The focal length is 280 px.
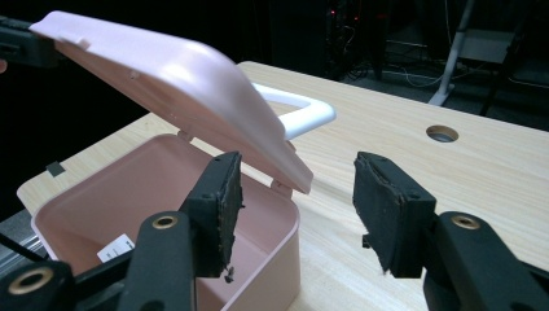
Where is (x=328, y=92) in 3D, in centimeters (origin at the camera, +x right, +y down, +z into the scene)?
(12.0, -13.8, 62.4)

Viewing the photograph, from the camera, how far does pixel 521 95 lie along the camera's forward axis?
1595 mm

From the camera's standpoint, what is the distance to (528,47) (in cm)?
102.5

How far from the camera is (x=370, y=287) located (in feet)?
0.99

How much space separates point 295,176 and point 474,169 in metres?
0.35

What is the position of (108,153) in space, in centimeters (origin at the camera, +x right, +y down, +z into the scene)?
(-31.9, -0.3, 54.0)

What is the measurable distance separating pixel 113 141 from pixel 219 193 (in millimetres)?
586

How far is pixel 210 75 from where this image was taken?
132 millimetres

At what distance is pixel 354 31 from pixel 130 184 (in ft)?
6.47

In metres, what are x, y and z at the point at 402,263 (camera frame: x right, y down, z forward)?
(0.034, 0.029, 0.074)

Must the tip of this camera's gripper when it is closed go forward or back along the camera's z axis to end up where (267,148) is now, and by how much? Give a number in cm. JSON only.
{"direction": "forward", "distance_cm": 5.6}

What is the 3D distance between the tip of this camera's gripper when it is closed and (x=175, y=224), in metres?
0.06

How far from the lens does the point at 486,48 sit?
1.39 meters

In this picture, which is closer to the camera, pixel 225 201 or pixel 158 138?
pixel 225 201

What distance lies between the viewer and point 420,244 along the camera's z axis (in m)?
0.07

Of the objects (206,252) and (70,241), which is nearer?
(206,252)

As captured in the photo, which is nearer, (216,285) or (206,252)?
(206,252)

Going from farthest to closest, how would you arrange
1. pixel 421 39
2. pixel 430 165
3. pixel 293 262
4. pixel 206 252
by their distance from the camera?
pixel 421 39
pixel 430 165
pixel 293 262
pixel 206 252

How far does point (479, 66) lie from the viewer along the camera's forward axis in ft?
5.61

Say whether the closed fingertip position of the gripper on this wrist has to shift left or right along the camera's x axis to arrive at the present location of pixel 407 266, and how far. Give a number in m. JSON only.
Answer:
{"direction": "right", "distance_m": 0.026}

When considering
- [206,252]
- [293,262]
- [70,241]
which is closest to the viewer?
[206,252]

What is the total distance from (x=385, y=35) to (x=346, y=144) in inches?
49.34

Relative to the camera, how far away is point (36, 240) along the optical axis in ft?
3.78

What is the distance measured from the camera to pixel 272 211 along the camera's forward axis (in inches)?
10.73

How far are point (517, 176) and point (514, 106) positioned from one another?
1516 millimetres

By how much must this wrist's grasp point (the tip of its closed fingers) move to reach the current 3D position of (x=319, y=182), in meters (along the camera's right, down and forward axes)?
(0.059, 0.034, 0.313)

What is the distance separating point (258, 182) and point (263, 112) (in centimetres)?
11.7
